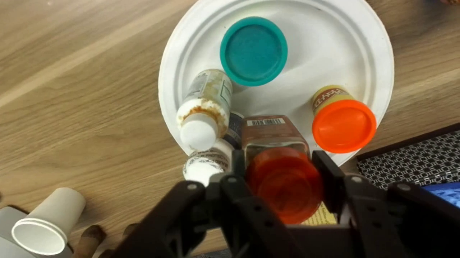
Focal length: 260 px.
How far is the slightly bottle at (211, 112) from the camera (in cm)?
20.2
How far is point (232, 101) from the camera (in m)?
0.28
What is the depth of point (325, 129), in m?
0.23
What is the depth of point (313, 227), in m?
0.10
